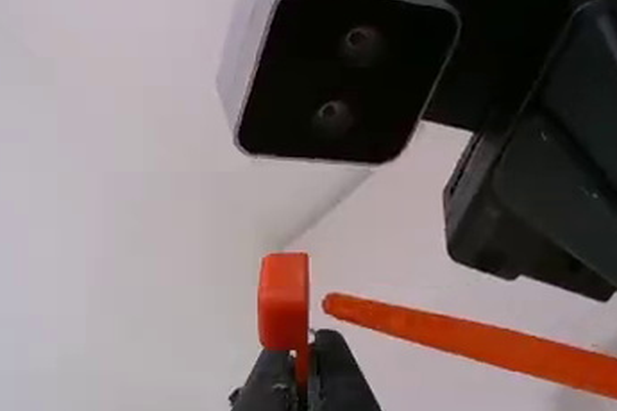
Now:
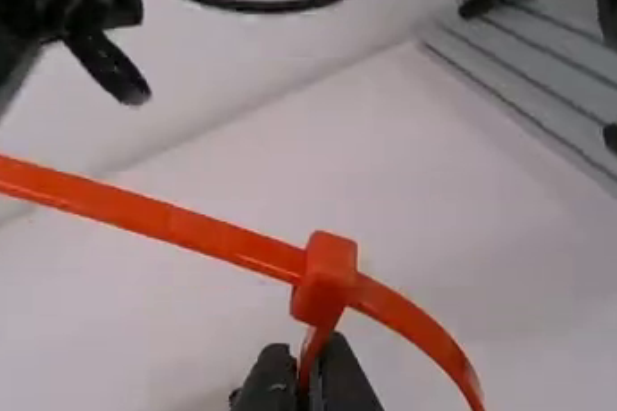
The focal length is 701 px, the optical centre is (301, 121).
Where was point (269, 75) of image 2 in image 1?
hidden
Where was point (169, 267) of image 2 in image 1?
hidden
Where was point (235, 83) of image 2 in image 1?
hidden
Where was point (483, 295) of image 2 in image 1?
out of view
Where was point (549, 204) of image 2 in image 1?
out of view
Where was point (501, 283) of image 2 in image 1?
out of view
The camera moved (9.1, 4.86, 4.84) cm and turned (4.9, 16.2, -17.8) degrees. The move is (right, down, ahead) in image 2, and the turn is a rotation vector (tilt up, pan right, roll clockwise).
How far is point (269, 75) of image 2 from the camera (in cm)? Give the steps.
Match in image 1: hidden, so can't triangulate
Estimated depth: about 93.2 cm
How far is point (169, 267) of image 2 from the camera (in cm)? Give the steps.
Match in image 1: hidden, so can't triangulate
Estimated depth: about 66.8 cm
